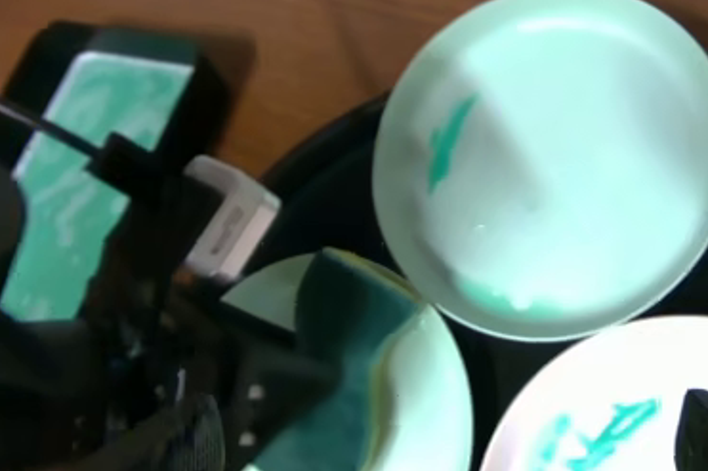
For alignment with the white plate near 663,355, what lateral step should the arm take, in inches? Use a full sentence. Seen from the wrist camera, the white plate near 663,355 is offset from the fingertips by 3.9 in to the right.
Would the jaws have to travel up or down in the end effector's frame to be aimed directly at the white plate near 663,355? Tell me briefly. You'd move down.
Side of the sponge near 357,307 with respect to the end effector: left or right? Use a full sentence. To center on the sponge near 357,307, the arm must translate left.
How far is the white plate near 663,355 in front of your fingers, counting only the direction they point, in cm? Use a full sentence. For the fingertips to be even with the white plate near 663,355, the arm must advance 15.2 cm.
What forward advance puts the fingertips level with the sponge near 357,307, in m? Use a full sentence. Along the gripper's pointing direction, the sponge near 357,307 lies ahead of the fingertips by 0.194 m.
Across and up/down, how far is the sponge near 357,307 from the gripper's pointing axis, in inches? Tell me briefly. Go 1.7 in to the left and 4.0 in down.
